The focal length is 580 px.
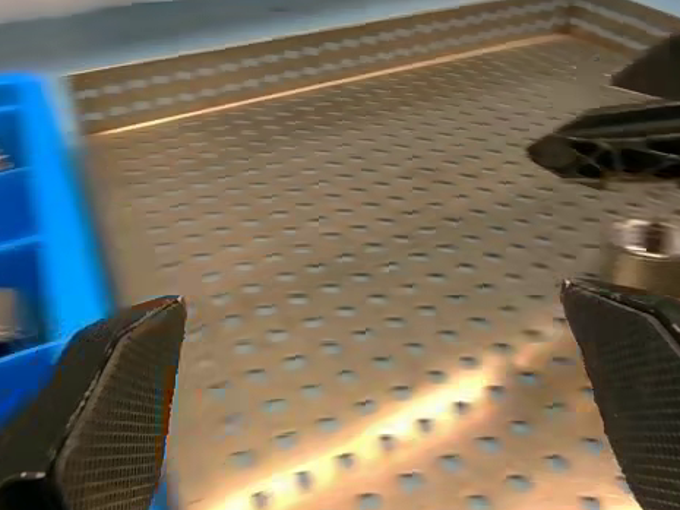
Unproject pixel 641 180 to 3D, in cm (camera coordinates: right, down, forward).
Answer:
(10.6, -2.6, 20.7)

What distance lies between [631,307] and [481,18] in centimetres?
43.9

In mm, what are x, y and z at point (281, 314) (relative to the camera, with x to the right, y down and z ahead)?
(-25, 26, 250)

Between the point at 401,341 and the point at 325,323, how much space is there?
0.03 m

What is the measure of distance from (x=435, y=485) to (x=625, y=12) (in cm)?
43.1

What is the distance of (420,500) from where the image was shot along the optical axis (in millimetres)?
188

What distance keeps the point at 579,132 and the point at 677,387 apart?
164 mm

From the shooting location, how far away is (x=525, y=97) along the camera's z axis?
40.2 cm

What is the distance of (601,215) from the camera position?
0.980ft

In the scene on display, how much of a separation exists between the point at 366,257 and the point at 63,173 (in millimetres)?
138

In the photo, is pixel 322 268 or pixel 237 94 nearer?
pixel 322 268

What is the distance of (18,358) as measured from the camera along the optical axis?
0.18 metres

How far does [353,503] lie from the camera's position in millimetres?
187

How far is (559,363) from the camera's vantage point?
230 mm

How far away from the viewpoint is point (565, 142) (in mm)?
224

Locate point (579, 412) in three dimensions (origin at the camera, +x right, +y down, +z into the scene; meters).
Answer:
(0.086, 0.056, 0.212)

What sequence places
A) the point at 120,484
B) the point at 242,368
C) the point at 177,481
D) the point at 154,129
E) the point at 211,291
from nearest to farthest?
the point at 120,484, the point at 177,481, the point at 242,368, the point at 211,291, the point at 154,129

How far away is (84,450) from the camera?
0.07m

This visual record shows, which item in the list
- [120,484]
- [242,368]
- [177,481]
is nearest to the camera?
[120,484]

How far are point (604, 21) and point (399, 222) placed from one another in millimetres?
311

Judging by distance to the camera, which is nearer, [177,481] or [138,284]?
[177,481]

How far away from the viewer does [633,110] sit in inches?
8.11

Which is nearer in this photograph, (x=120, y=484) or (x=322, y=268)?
(x=120, y=484)
